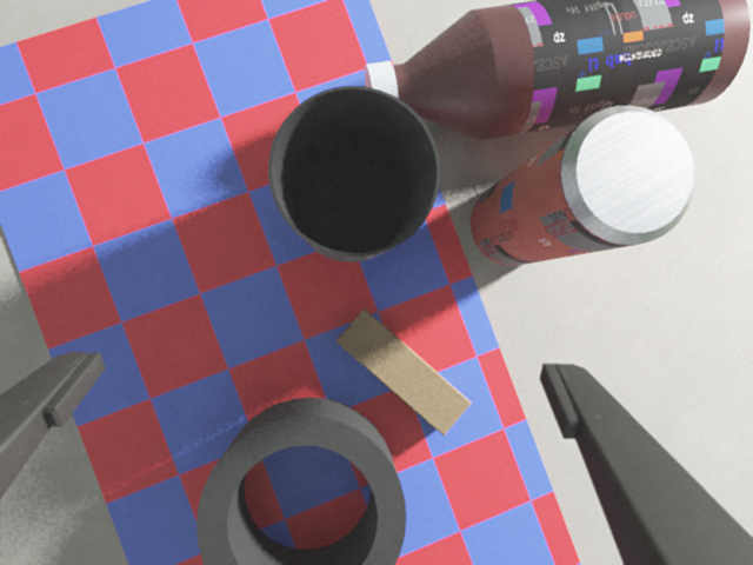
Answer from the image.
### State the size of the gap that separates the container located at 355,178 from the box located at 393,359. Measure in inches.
1.1

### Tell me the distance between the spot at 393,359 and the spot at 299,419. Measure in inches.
2.6

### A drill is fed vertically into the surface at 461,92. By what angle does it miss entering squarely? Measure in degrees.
44

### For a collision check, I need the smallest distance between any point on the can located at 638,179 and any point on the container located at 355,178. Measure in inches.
1.5

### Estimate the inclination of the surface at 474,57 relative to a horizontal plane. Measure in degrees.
28

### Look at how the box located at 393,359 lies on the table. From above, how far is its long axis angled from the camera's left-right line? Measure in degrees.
41

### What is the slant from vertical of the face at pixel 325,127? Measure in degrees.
2

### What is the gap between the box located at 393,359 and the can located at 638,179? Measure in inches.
2.9

